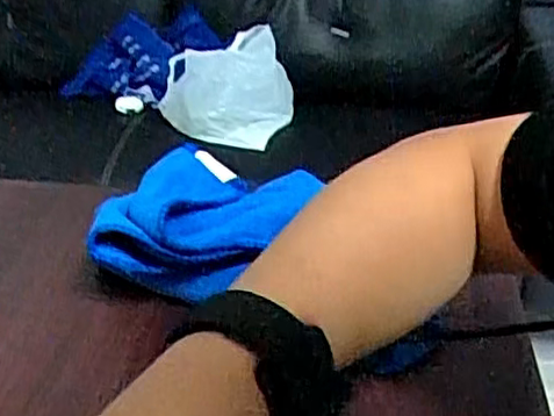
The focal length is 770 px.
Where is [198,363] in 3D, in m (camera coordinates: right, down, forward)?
(-0.026, 0.052, 0.255)

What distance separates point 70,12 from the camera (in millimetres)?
2101

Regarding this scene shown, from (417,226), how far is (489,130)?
0.215 feet

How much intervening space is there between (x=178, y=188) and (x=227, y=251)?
0.084m

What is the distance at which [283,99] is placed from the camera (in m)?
1.873

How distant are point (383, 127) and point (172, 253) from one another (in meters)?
1.767

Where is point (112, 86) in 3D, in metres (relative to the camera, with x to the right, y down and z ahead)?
(-0.458, -0.337, 2.120)

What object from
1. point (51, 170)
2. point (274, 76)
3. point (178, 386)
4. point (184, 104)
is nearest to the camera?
point (178, 386)

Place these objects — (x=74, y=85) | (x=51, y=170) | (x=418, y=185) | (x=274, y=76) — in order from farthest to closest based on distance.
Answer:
(x=51, y=170) > (x=74, y=85) > (x=274, y=76) > (x=418, y=185)

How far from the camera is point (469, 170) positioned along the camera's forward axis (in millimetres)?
339

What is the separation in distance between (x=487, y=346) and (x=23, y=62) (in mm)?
1914

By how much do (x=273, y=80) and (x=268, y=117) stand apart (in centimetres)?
14.4

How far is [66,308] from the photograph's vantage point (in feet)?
1.623

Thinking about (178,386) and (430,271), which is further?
(430,271)

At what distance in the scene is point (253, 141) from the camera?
5.951 feet

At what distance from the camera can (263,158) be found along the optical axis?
1.696m

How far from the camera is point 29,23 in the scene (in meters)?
2.183

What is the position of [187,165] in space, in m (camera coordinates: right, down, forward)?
(-0.061, -0.029, 0.526)

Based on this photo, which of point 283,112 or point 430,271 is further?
point 283,112

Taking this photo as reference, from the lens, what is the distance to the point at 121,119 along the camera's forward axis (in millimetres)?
1944

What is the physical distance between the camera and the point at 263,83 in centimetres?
182.6

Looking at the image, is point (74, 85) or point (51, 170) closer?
point (74, 85)

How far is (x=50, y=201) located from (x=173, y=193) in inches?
6.26
